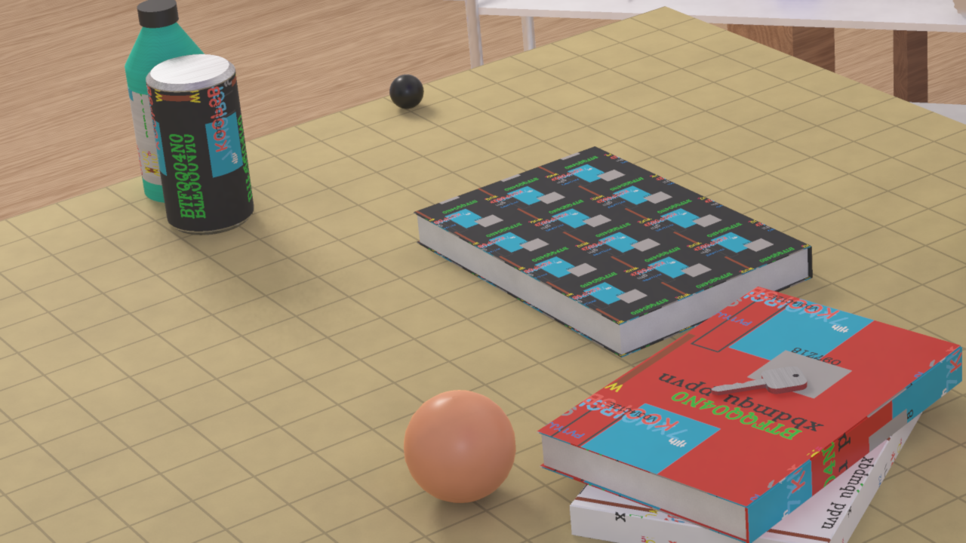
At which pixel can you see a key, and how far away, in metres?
(770, 381), 1.471 metres

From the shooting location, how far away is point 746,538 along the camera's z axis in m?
1.368

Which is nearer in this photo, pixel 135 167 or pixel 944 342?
pixel 944 342

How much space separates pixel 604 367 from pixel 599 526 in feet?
0.685

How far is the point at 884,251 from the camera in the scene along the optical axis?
172.6 cm

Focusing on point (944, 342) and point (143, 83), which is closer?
point (944, 342)

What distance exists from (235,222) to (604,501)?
52.4 cm

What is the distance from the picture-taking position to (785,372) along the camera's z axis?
148.0 centimetres

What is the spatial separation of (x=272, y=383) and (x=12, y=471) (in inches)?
7.17

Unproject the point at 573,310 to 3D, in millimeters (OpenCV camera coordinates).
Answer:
(61, 26, 1652)

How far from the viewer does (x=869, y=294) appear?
166.9 cm

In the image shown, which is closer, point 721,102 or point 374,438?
point 374,438

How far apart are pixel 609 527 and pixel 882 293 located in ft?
1.143

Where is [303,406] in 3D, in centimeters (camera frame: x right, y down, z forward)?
(-11.6, 8.7, 159.4)

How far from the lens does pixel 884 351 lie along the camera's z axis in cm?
150.0

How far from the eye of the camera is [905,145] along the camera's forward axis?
1886 mm

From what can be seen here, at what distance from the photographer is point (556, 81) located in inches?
81.27

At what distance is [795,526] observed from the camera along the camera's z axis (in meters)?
1.378
